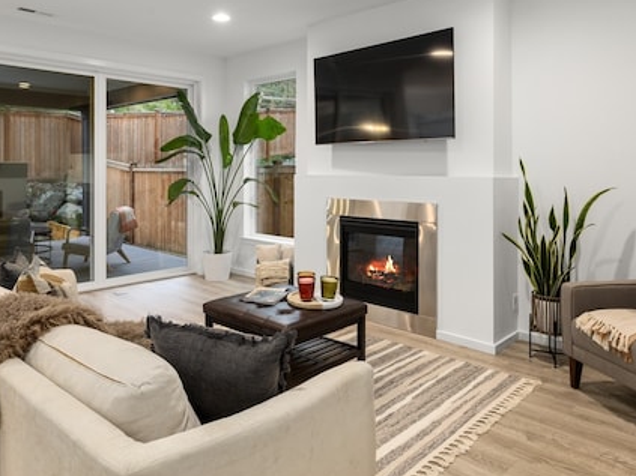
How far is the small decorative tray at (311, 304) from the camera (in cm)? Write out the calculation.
Edges: (286, 299), (342, 303)
Actual size: about 31.2 cm
Apparent size = sqrt((342 - 286)^2 + (303 - 299)^2) = 56 px
Focal length: about 530 px
Distance from the camera = focal length * actual size / apparent size = 530 * 31.2 / 56 = 295.3 cm
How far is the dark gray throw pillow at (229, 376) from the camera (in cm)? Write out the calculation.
Edges: (146, 333), (295, 333)
Actual size: about 39.4 cm
Apparent size = 295 - 146 = 149 px
Distance from the camera = focal length * actual size / apparent size = 530 * 39.4 / 149 = 140.1 cm
